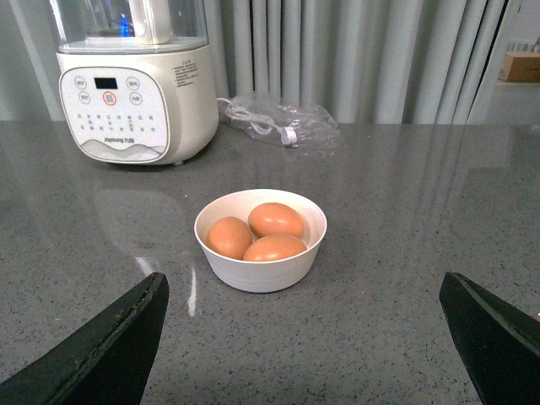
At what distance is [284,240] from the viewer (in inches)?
11.26

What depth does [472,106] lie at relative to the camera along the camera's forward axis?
705 mm

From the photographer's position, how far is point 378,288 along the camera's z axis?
0.296 metres

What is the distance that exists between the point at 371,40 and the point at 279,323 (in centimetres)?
61.0

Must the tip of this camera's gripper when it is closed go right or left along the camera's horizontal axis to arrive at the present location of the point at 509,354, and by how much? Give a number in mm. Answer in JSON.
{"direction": "right", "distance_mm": 45}

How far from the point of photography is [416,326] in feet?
0.850

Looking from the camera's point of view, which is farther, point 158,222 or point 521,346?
point 158,222

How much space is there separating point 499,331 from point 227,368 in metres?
0.193

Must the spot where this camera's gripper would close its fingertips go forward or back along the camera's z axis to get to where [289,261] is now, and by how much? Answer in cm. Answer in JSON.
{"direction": "forward", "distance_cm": 16.4}

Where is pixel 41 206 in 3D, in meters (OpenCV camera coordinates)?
(-0.293, -0.001, 0.426)

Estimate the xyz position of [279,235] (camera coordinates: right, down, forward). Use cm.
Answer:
(0.8, 2.5, 29.4)

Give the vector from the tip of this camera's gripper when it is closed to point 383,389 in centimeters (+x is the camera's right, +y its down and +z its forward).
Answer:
(6.5, 9.6, 11.5)

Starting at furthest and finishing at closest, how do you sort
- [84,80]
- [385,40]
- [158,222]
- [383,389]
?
[385,40] > [84,80] > [158,222] > [383,389]

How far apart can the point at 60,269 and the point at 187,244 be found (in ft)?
0.397

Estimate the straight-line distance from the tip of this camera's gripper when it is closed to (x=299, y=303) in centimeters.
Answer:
19.0

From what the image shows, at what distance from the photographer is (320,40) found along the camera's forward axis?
2.129ft

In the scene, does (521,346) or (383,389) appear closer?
(521,346)

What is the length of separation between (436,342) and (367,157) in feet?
1.209

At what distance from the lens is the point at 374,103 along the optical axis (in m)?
0.728

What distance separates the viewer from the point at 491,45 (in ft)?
2.079

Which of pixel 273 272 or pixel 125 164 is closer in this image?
pixel 273 272

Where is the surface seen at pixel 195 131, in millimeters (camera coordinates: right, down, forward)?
(-114, -114, 505)

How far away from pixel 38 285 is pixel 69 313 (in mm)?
56

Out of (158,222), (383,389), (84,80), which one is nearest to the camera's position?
(383,389)

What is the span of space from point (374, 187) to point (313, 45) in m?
0.343

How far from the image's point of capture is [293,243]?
11.24 inches

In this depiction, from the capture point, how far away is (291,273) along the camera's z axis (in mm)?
279
